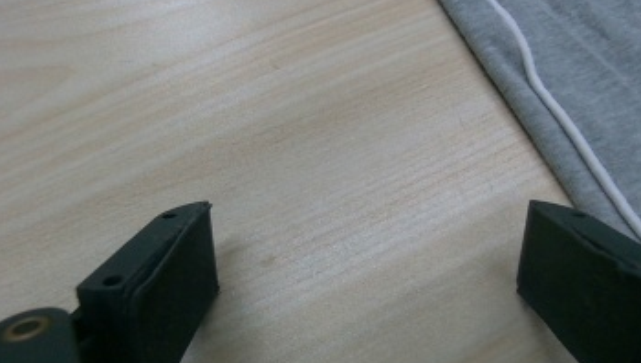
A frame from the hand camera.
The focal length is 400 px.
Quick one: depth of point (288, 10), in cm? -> 15.1 cm
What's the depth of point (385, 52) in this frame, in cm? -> 14.1 cm
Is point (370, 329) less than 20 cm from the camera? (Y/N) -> Y
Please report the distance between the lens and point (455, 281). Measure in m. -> 0.104 m
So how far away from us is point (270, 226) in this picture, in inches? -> 4.4 in
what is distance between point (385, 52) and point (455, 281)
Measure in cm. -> 8.2 cm
